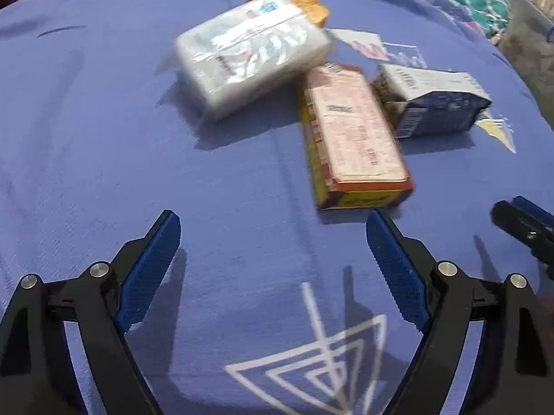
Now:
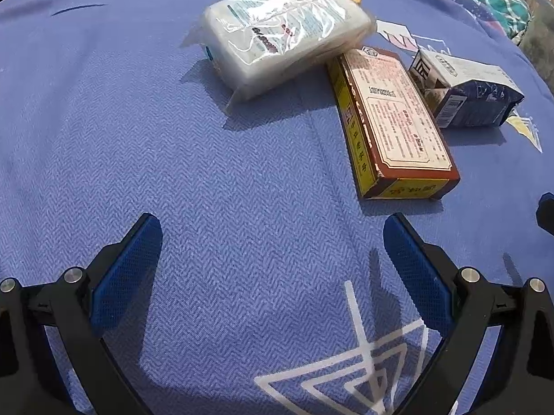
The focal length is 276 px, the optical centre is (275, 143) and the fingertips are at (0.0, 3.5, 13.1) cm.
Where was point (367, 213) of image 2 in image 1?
[325, 221]
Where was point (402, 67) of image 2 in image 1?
[364, 82]
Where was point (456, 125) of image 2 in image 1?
[420, 133]
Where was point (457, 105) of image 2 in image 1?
[417, 116]
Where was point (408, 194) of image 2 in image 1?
[363, 204]
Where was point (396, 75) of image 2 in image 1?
[356, 90]
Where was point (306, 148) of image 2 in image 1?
[270, 164]
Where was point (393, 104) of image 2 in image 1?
[351, 120]
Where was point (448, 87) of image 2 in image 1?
[407, 101]
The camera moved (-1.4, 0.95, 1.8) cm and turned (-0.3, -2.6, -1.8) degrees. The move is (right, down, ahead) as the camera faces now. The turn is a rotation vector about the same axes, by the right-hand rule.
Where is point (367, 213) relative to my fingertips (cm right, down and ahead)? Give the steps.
Match in image 1: (325, 221)
Lens distortion: too large to triangulate
Estimated depth ≈ 13.8 cm
Right of the camera ≈ 4.9 cm
Down from the camera ≈ 3.7 cm
From the fingertips = (right, down, depth) − fingertips = (4.9, 3.7, 13.8) − (0.0, 3.5, 13.1) = (4.9, 0.2, 0.7) cm
Would the fingertips close on that exact spot? maybe
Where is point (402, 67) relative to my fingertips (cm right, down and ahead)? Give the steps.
Match in image 1: (364, 82)
Lens distortion: too large to triangulate
Estimated depth ≈ 19.1 cm
Right of the camera ≈ 9.8 cm
Down from the camera ≈ -5.8 cm
From the fingertips = (right, down, depth) − fingertips = (9.8, -5.8, 19.1) − (0.0, 3.5, 13.1) = (9.8, -9.3, 6.0) cm
Would the fingertips close on that exact spot? no
